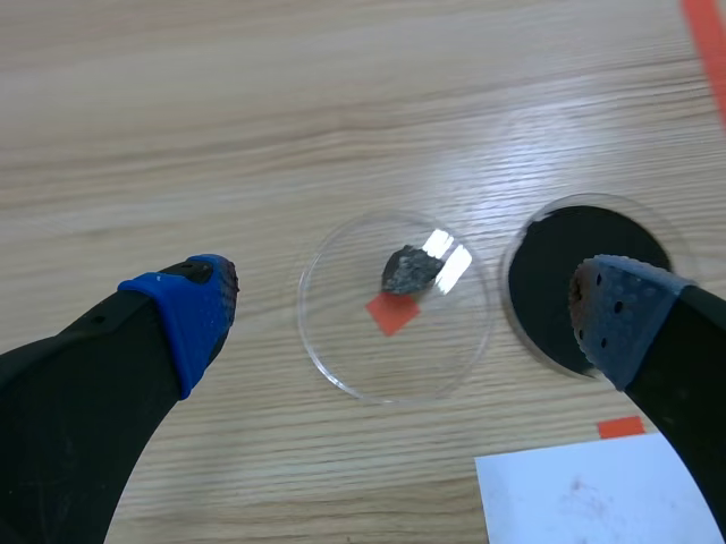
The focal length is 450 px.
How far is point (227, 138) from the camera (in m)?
0.246
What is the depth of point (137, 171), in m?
0.243
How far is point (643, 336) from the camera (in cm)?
8.8
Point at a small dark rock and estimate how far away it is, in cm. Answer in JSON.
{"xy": [410, 271], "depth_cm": 20.5}
